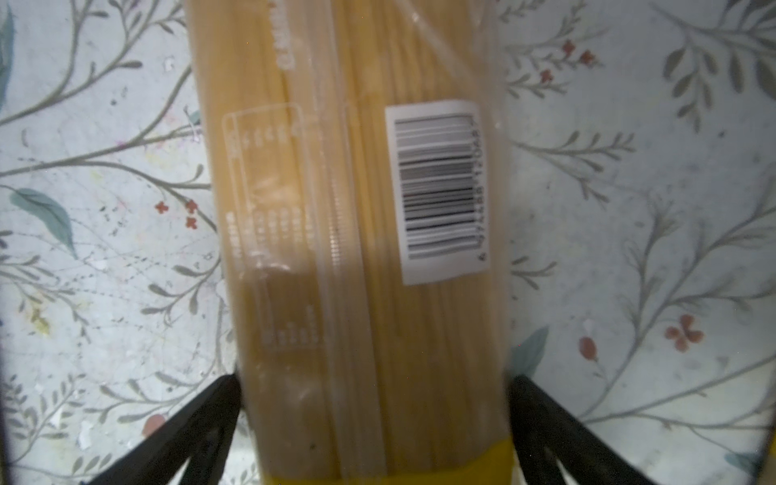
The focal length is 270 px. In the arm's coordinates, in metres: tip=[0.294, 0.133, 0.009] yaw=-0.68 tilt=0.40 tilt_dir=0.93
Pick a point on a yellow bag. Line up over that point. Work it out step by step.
Yellow bag: at (361, 251)
Where the gripper would land: (371, 391)
Gap right in the picture ~ -0.001 m
Gap up in the picture ~ 0.049 m
Picture right, in the arm's axes = (cos(yaw), sin(yaw)) = (cos(-0.68), sin(-0.68)) = (0.778, -0.629)
Picture up, in the arm's axes = (-sin(yaw), cos(yaw)) = (0.629, 0.778)
Move = gap right * picture right + gap up * picture up = -0.001 * (0.778, -0.629) + 0.049 * (0.629, 0.778) = (0.030, 0.039) m
Target = tip + move = (0.294, 0.133) + (0.030, 0.039) = (0.324, 0.172) m
Length of the move = sqrt(0.030**2 + 0.039**2) = 0.049 m
Lined up before moving (within 0.02 m)? 0.049 >= 0.02, so no
